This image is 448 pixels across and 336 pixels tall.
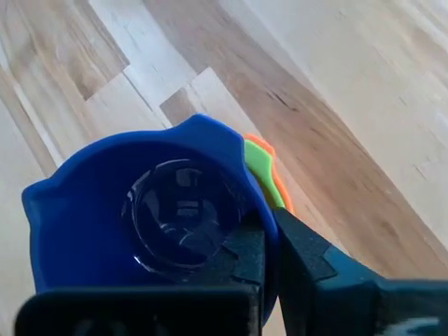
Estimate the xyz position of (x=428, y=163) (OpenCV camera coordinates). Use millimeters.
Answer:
(117, -2, 165)

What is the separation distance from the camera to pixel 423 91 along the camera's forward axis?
0.557ft

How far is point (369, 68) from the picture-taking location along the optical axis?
0.179m

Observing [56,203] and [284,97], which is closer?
[56,203]

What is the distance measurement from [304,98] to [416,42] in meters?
0.073

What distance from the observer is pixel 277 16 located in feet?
0.645

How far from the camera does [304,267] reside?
0.064m

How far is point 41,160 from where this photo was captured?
0.755ft

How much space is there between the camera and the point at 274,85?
19.2 centimetres

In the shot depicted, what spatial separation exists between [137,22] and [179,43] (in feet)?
0.126

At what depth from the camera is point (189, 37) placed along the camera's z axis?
21.1 centimetres

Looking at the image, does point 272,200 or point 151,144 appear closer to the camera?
point 151,144

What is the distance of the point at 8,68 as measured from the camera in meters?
0.247

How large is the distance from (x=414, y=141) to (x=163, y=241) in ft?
0.487

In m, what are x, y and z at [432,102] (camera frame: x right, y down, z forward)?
(0.121, -0.038, 0.168)

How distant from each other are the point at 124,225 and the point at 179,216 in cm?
2.3

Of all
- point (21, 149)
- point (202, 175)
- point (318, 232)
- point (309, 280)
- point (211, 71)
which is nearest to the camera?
point (309, 280)
